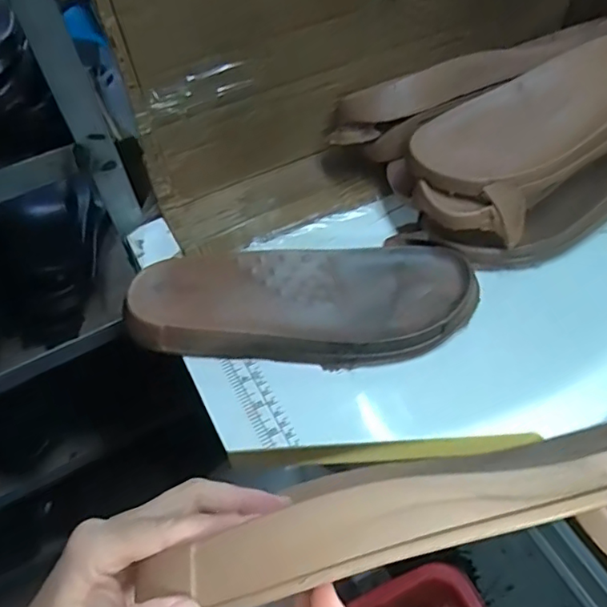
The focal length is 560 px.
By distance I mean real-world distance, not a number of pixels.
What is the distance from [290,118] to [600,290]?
1.092 ft

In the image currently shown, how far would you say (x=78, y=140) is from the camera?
0.465 meters

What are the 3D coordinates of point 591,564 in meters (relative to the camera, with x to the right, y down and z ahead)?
(0.420, 0.381, 0.816)

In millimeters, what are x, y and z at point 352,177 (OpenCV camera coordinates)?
(50, -129, 572)

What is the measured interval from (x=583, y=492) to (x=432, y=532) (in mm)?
60

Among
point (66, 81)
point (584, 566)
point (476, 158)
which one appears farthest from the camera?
point (584, 566)

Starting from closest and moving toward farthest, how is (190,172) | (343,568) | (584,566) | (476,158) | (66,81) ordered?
(343,568) < (66,81) < (476,158) < (190,172) < (584,566)

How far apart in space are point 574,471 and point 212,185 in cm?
43.5

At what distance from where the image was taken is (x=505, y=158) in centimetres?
47.2

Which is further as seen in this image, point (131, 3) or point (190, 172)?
point (190, 172)

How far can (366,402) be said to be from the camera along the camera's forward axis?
1.433 feet

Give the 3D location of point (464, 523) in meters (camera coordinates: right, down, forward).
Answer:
(0.065, 0.089, 0.226)

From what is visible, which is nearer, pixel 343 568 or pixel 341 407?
pixel 343 568

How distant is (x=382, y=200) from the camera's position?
1.822ft

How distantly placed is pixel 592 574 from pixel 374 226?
0.644m

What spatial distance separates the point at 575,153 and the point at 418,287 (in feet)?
0.545

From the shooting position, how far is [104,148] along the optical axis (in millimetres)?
477

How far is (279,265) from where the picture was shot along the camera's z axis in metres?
0.476

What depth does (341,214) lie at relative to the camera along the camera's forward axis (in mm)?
548

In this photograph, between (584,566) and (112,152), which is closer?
(112,152)

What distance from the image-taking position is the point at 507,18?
600 millimetres

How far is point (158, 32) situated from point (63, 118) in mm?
105

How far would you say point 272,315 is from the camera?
0.453 metres
